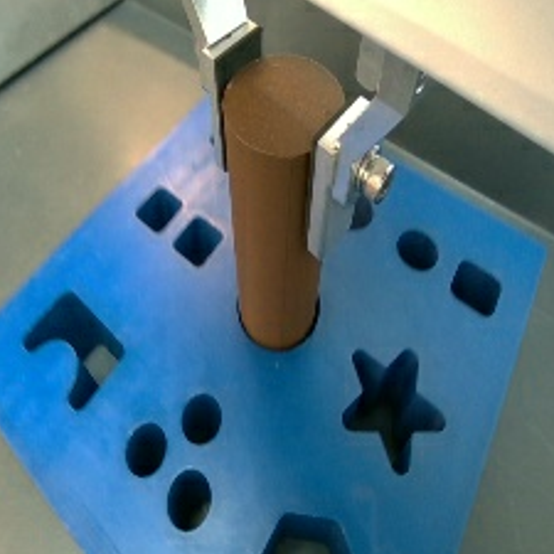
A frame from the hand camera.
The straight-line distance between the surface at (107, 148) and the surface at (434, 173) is 0.278 meters.
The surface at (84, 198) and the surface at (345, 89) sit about 0.228 meters from each other.
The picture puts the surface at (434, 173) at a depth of 0.313 meters.
